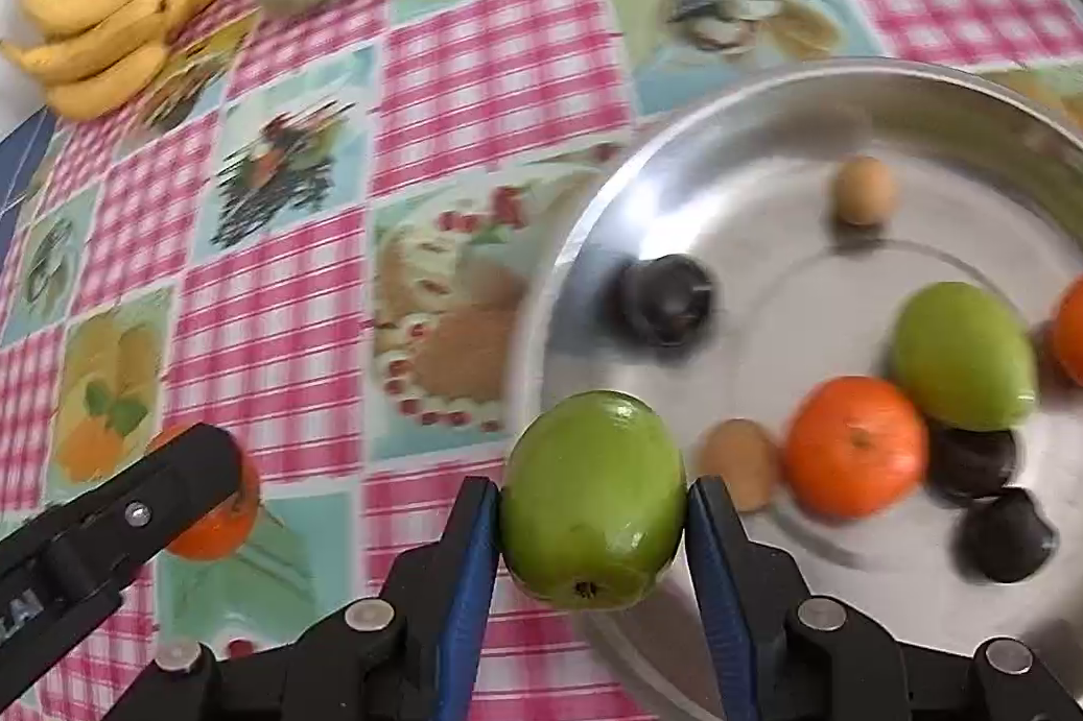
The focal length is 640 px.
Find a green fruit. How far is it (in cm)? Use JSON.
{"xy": [597, 478], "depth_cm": 10.6}
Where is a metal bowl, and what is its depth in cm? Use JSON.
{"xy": [1009, 205], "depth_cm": 19.7}
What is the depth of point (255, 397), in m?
0.251
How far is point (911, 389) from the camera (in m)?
0.167
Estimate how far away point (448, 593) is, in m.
0.078
